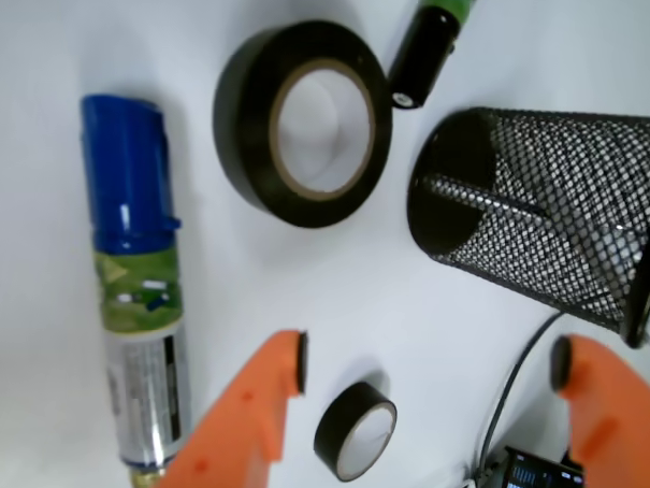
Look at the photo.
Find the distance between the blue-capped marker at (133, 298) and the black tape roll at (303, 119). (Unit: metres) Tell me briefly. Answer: Estimated: 0.077 metres.
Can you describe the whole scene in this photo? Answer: Two rolls of black tape, a blue-capped marker, a black-capped marker and a black mesh pen holder lie on a white surface. Orange gripper fingers with dark tips reach in from the bottom edge. A dark electronic-looking object and a thin black cable are at the lower right.
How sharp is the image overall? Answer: Slightly soft and low resolution.
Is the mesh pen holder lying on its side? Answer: Yes, it is lying on its side.
